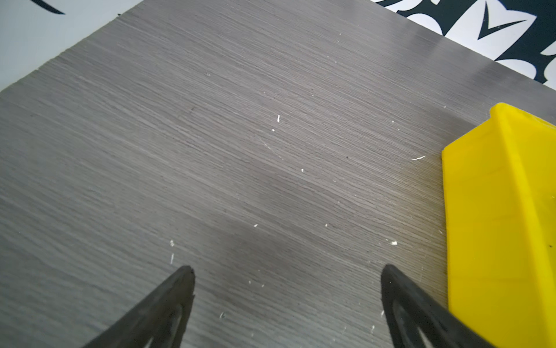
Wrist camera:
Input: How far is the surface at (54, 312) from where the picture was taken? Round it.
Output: 13 centimetres
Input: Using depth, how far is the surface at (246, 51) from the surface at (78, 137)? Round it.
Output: 21 centimetres
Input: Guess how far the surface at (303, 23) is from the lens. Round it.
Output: 33 centimetres
